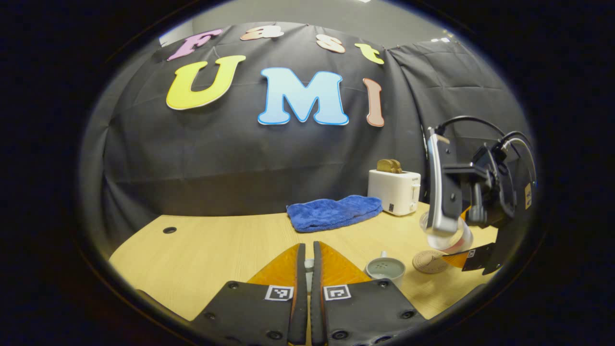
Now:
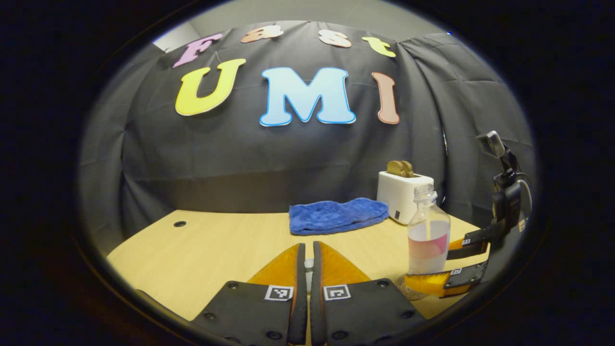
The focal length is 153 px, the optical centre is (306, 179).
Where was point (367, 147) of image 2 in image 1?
[357, 147]
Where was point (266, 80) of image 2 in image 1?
[265, 78]
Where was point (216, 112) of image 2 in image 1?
[211, 108]
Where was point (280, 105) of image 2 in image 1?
[278, 105]
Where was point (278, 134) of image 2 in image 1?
[276, 133]
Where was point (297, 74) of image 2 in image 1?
[295, 75]
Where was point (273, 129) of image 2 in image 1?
[271, 128]
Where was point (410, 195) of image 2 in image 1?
[402, 188]
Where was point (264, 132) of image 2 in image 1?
[262, 131]
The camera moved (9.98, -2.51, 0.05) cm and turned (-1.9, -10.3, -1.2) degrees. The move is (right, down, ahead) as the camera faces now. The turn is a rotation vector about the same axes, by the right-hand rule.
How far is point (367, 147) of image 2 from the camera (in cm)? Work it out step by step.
Match in image 1: (357, 147)
Lens distortion: too large to triangulate
Estimated depth ≈ 65.8 cm
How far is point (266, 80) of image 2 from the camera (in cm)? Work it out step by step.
Match in image 1: (265, 78)
Lens distortion: too large to triangulate
Estimated depth ≈ 53.5 cm
